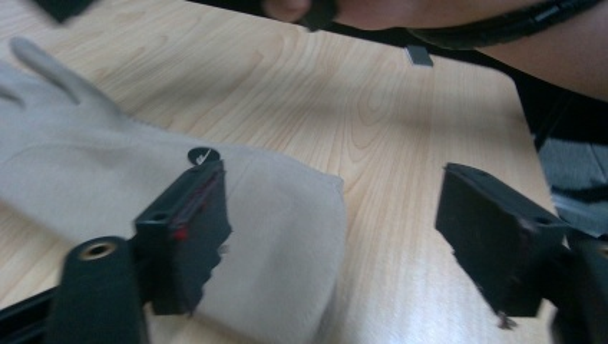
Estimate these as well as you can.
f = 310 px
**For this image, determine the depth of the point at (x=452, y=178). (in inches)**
3.6 inches

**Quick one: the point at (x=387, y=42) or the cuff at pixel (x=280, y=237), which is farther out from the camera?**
The point at (x=387, y=42)

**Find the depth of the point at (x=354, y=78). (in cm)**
29.1 centimetres

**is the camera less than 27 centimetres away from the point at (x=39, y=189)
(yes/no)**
Yes

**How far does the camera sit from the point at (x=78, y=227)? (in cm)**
13.8 centimetres

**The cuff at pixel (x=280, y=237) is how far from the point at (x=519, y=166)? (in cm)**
18.3 centimetres

